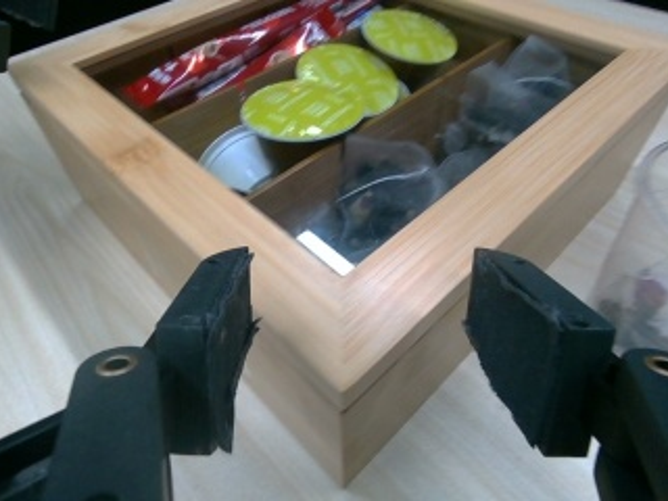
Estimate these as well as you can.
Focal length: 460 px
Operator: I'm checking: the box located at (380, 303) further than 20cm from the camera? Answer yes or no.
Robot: No.
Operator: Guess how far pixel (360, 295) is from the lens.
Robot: 12.0cm.
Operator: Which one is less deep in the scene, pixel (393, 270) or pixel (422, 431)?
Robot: Pixel (393, 270).
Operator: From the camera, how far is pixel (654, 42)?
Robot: 21.0cm.
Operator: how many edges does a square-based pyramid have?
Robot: Eight edges.
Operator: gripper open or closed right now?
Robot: It's open, with a clear gap between the two fingers.
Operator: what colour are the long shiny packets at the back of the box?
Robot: They're red.
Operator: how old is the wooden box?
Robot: Can't tell its age from a photo.
